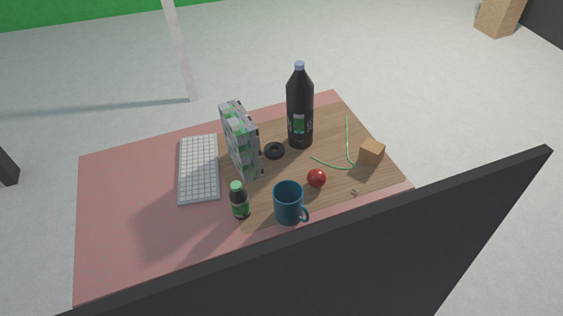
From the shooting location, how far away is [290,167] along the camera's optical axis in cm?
115.9

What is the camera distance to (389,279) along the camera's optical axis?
796 millimetres

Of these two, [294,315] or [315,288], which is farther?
[294,315]

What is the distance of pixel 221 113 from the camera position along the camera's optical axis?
1.06 m

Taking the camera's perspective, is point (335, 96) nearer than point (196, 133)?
No

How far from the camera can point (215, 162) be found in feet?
3.85

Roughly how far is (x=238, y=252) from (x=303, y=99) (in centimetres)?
63.7

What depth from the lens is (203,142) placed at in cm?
124.3

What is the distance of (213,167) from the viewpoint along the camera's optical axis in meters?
1.15

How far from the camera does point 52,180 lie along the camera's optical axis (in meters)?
2.18

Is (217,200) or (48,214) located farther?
(48,214)

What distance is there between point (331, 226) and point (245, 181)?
1.956 feet

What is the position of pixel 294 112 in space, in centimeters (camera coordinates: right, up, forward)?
(4.0, 14.2, 110.1)

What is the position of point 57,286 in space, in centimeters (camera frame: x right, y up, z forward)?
(-107.5, -62.0, 169.6)

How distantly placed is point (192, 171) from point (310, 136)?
1.335 feet

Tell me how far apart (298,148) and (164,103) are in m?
1.77

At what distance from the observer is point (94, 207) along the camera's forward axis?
1.08 m
